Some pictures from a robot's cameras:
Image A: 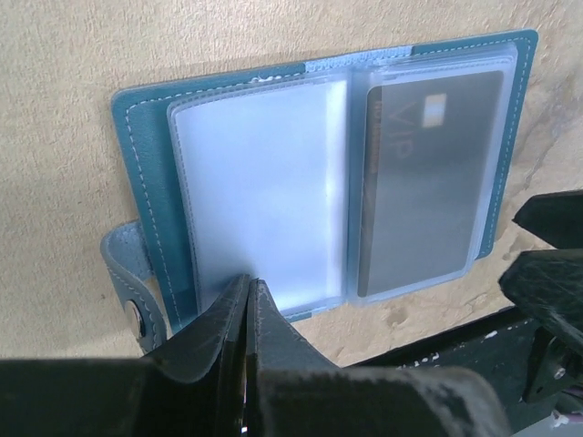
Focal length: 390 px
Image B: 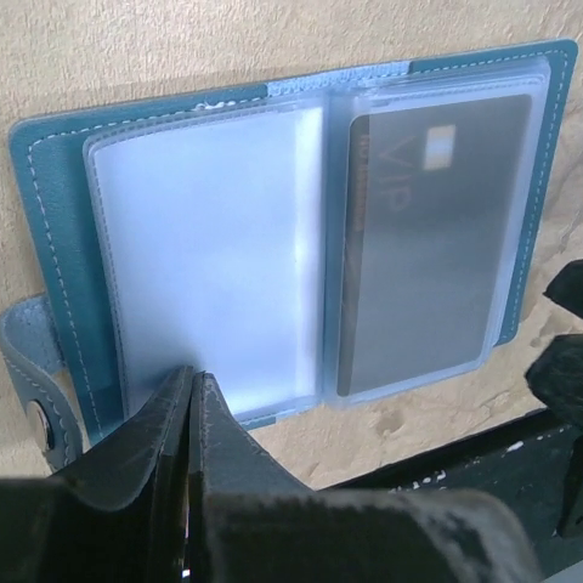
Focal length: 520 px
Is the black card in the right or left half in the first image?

Right.

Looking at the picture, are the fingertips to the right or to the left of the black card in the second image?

Left.

